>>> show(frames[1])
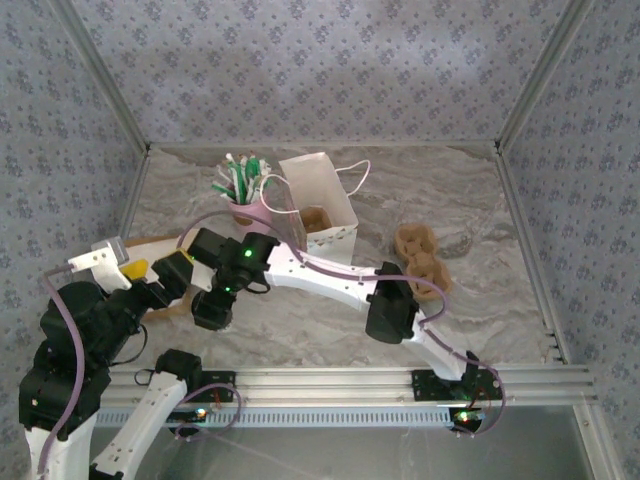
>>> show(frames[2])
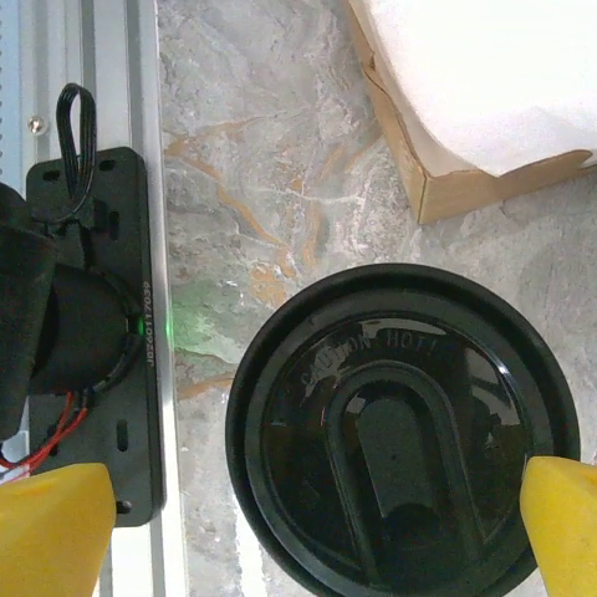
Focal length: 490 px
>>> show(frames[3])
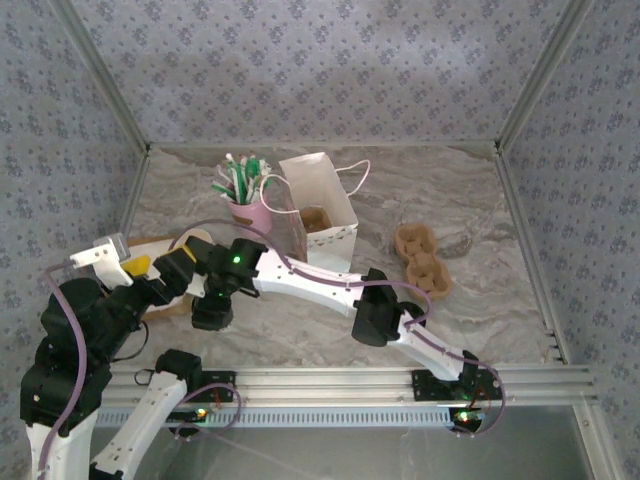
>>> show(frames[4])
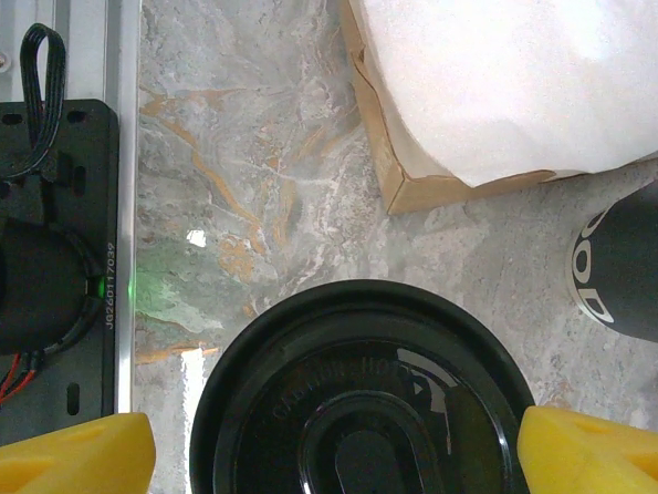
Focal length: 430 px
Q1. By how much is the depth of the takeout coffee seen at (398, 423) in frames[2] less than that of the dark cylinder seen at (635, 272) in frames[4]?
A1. 4.2 centimeters

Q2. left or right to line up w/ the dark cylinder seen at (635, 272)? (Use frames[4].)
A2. right

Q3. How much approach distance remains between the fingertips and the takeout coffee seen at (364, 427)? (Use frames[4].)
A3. 1.3 centimeters

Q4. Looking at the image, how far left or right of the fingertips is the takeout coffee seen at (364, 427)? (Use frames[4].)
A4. right: 0.7 centimeters

